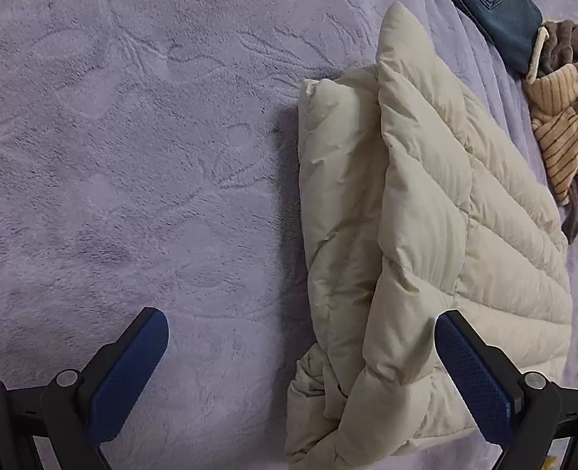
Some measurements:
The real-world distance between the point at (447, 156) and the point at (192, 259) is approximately 5.0 inches.
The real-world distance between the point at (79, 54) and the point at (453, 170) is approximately 7.4 inches.
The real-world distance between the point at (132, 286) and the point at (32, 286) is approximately 1.8 inches.
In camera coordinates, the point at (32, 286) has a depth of 3.9 inches.
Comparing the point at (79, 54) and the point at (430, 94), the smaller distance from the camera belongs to the point at (79, 54).
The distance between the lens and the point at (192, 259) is 5.5 inches.
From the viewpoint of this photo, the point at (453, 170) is 5.3 inches away.
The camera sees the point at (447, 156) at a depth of 5.2 inches.
